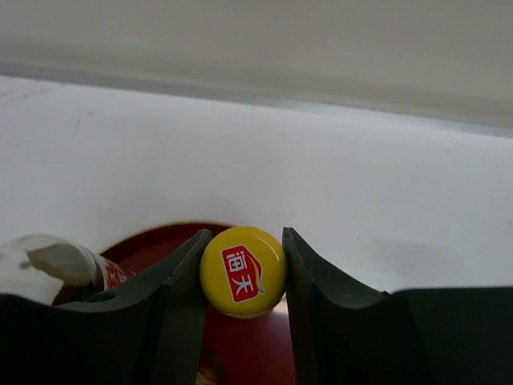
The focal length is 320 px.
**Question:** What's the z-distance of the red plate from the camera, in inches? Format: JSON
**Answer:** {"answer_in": 12}

